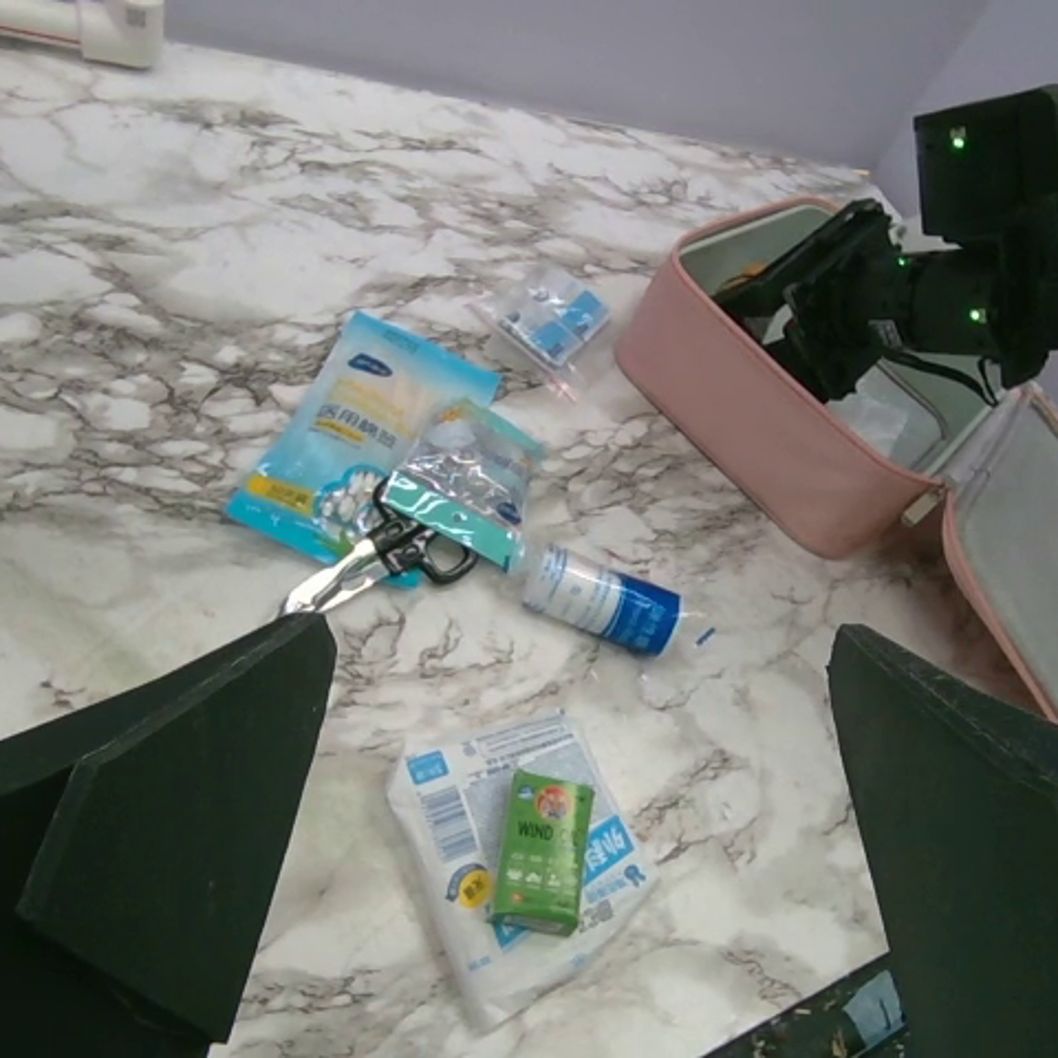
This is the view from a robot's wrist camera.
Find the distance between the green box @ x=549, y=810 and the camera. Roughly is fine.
about 14 inches

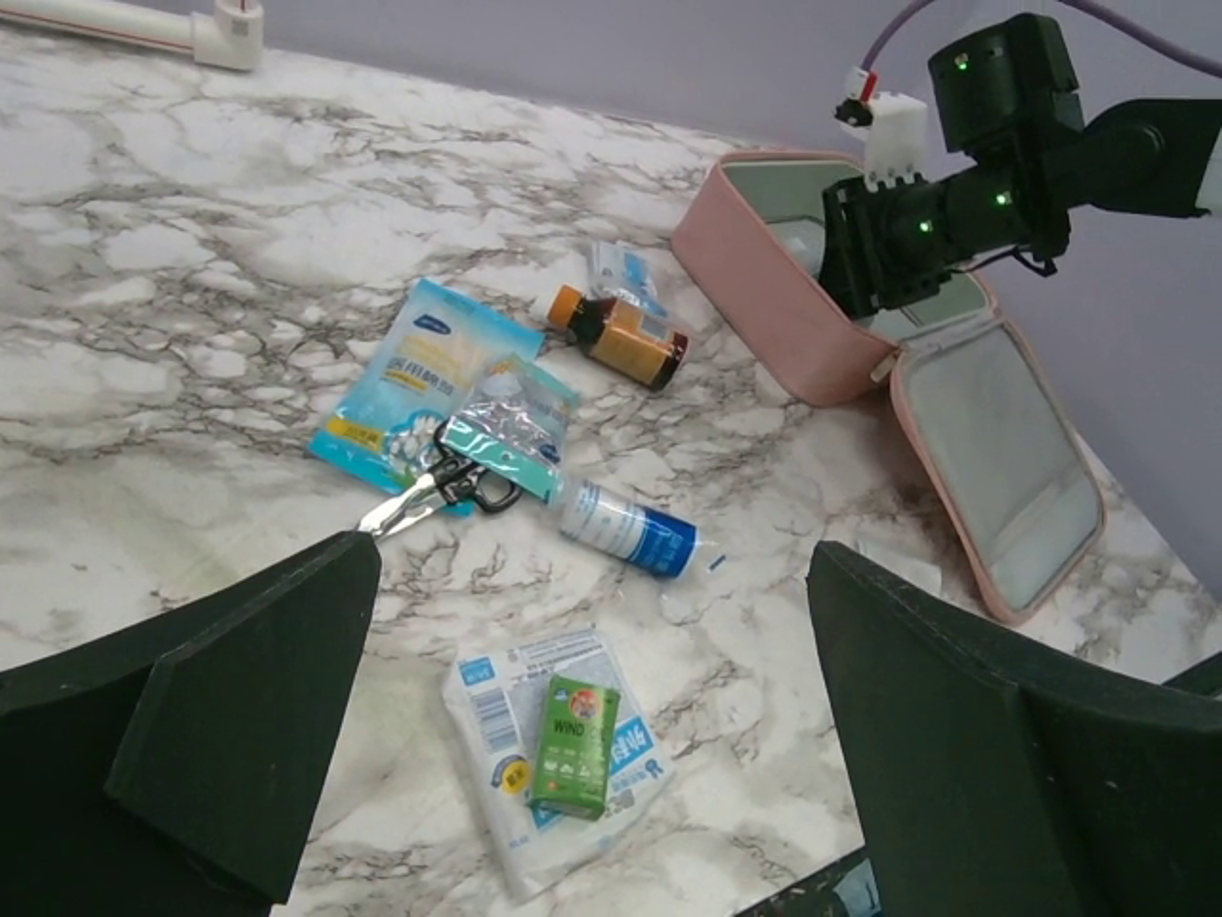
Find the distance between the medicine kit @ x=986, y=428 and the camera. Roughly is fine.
about 23 inches

